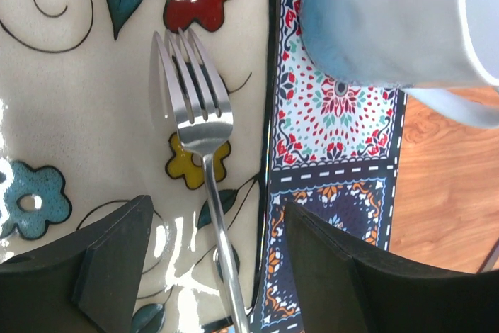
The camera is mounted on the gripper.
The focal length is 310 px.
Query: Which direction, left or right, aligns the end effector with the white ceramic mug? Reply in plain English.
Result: Looks like right.
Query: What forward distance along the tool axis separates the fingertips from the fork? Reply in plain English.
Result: Around 0.03 m forward.
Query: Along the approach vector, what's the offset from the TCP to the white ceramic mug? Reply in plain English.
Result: I'd say 0.04 m.
